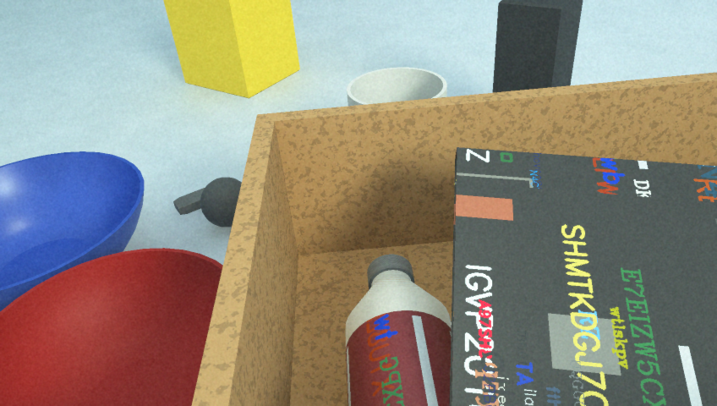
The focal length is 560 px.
How far is the ball located at (221, 200) from me, looking through this camera?
(A) 151 mm
(B) 455 mm
(C) 262 mm
Answer: B
For this image, determine the depth of the bottle located at (397, 341).
(A) 394 mm
(B) 281 mm
Answer: B
What depth would a depth sensor at the camera report for point (19, 308)?
(A) 339 mm
(B) 192 mm
Answer: A
Range to point (232, 231)?
(A) 464 mm
(B) 275 mm
Answer: B
